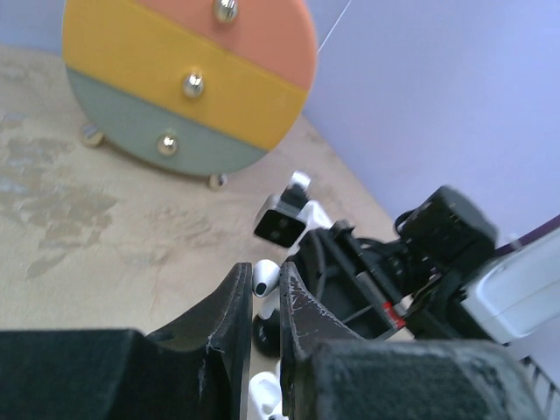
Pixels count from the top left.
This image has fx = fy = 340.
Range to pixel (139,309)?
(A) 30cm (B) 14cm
(A)
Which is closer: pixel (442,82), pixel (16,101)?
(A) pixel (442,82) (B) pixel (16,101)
(B)
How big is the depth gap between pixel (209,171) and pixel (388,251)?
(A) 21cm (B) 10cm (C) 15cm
(B)
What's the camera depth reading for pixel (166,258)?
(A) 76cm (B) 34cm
(B)
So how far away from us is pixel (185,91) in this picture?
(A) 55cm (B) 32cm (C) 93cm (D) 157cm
(B)
